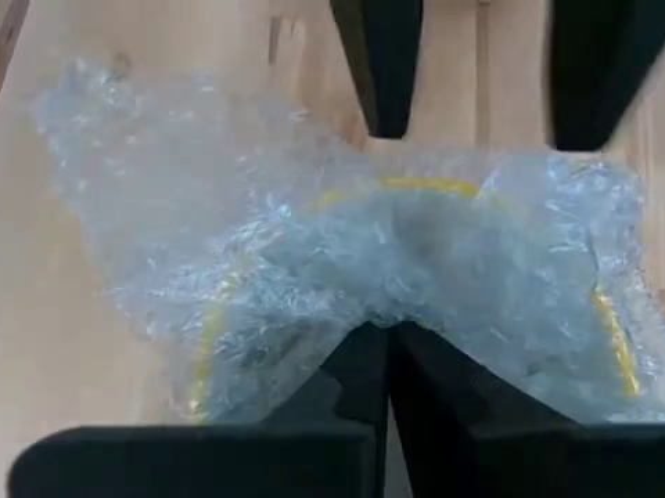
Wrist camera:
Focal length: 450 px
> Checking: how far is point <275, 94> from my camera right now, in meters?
Close to 0.217 m.
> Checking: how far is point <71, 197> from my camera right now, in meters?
Close to 0.192 m.
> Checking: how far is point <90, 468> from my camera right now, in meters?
Close to 0.035 m.
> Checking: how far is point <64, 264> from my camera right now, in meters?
Close to 0.194 m.
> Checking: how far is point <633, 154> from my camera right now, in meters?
Close to 0.224 m.
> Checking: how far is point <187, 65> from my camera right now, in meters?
Close to 0.219 m.
